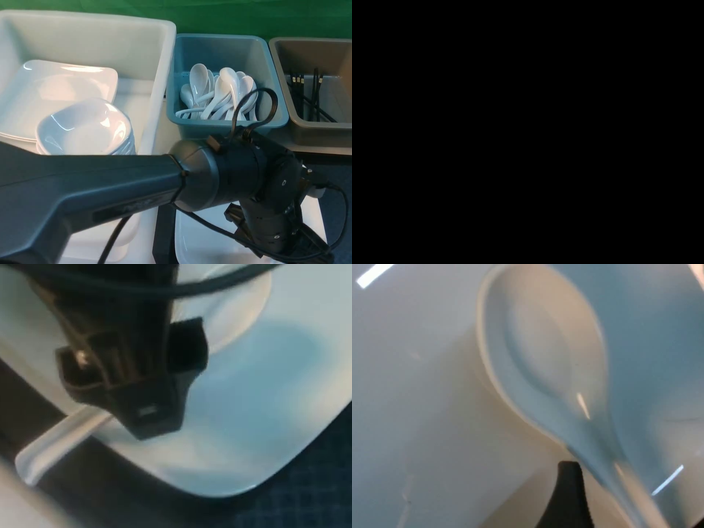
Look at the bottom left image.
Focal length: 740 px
> the depth at the surface at column 310, row 280? [cm] Roughly is fine.
42 centimetres
> Which sits in front relative to the camera, the surface at column 159, row 337 or the plate near column 335, row 292?
the surface at column 159, row 337
> i need the depth for the surface at column 328, row 293
[cm] Roughly is fine.
42 centimetres
> Which lies at a shorter distance from the camera: the surface at column 194, row 517 or the surface at column 195, row 358?
the surface at column 195, row 358
> What's the depth of the surface at column 292, row 467 in this frame? [cm] Roughly is fine.
38 centimetres
